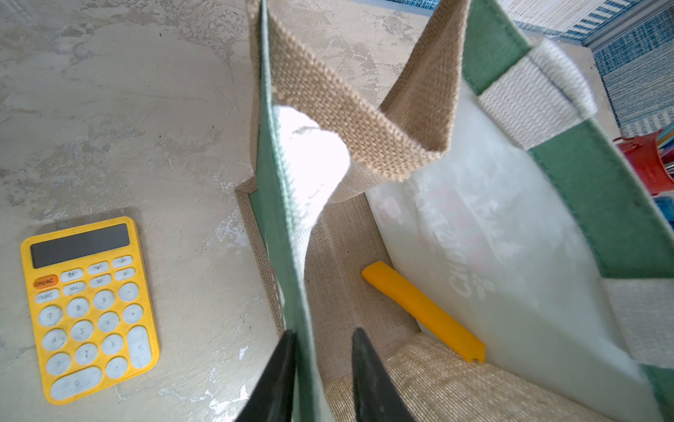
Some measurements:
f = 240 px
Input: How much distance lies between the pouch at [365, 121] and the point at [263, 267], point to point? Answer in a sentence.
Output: The pouch at [365, 121] and the point at [263, 267] are 0.232 meters apart.
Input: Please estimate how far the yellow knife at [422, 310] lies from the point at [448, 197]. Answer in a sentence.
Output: From the yellow knife at [422, 310] to the point at [448, 197] it is 0.130 meters.
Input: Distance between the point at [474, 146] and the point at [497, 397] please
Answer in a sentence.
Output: The point at [497, 397] lies at a distance from the point at [474, 146] of about 0.162 meters.
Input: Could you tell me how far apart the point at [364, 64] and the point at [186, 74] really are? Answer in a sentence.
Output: The segment joining the point at [364, 64] and the point at [186, 74] has a length of 0.255 meters.
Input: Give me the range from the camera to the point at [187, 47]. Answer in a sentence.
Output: The estimated depth of the point at [187, 47] from the camera is 0.305 meters.
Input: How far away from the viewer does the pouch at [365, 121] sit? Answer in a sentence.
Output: From the lens, the pouch at [365, 121] is about 0.081 meters away.
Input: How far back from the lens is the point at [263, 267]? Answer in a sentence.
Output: Looking through the camera, the point at [263, 267] is about 0.275 meters away.
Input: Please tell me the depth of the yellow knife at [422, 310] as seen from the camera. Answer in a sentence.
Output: The depth of the yellow knife at [422, 310] is 0.254 meters.
